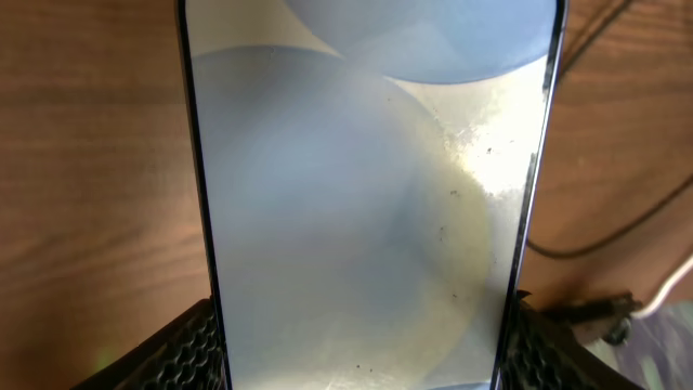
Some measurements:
viewer distance to the point at (384, 62) (cm) = 7.3
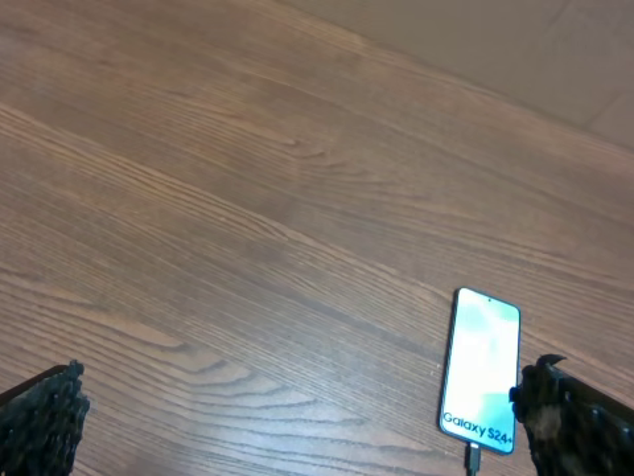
viewer distance to the point at (280, 25) (cm) = 64.5
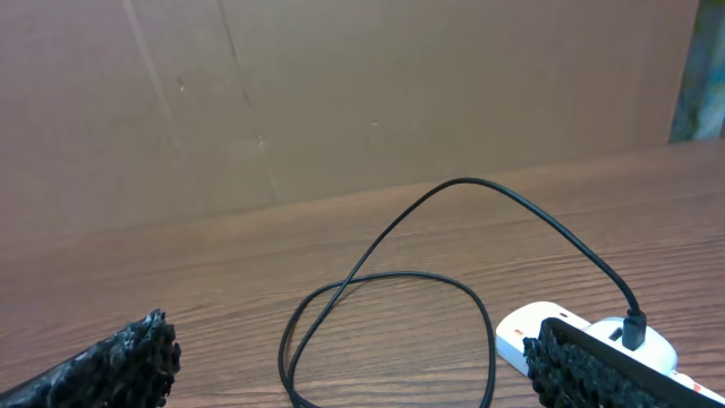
viewer distance to the point at (497, 264) (cm) = 40.1
